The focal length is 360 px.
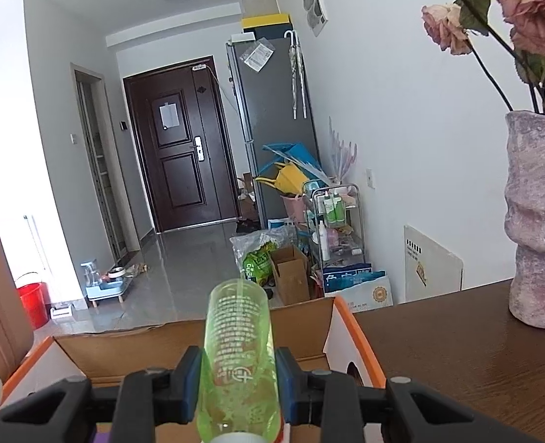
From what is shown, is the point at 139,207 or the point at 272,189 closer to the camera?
the point at 272,189

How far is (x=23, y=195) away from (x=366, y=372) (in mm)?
2810

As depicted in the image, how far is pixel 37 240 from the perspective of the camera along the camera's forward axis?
2349 millimetres

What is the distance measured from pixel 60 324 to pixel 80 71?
239.7cm

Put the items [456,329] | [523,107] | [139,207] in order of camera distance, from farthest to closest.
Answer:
[139,207], [523,107], [456,329]

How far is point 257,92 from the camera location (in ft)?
8.998

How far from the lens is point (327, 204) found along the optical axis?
5.793 ft

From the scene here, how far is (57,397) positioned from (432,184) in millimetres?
1168

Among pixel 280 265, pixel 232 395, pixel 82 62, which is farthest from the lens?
pixel 82 62

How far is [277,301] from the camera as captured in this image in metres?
2.233

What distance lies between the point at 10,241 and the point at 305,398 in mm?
3033

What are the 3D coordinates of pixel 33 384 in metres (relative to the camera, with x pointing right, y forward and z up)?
(-0.240, 0.280, -0.158)

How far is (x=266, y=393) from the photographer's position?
10.9cm

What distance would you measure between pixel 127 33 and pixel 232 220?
2754mm

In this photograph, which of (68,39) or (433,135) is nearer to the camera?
(433,135)

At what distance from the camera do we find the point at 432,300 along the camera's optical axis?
44.9 centimetres

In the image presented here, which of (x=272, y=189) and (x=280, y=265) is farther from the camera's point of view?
(x=272, y=189)

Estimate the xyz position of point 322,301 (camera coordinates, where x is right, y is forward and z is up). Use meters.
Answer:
(0.051, 0.357, -0.080)

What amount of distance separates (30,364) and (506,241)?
0.909 meters

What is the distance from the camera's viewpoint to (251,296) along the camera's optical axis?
15.2 cm

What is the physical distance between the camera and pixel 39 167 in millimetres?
2248

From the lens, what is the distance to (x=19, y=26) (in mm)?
1985

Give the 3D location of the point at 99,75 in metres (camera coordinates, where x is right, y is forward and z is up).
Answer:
(-1.856, 3.488, 1.684)
